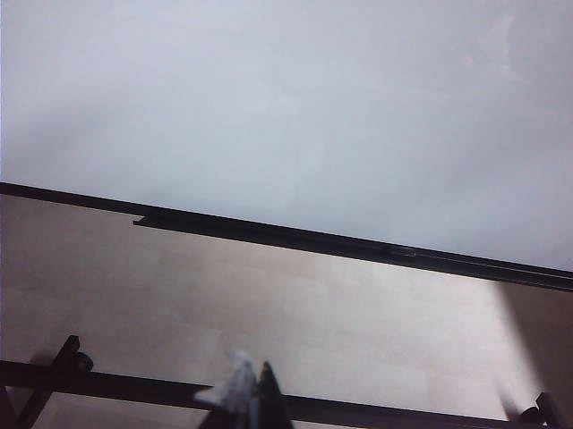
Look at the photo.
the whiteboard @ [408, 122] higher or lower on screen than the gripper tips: higher
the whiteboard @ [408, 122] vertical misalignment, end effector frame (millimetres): down: 46
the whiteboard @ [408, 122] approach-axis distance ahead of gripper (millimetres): 369
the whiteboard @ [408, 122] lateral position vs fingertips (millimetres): right: 129
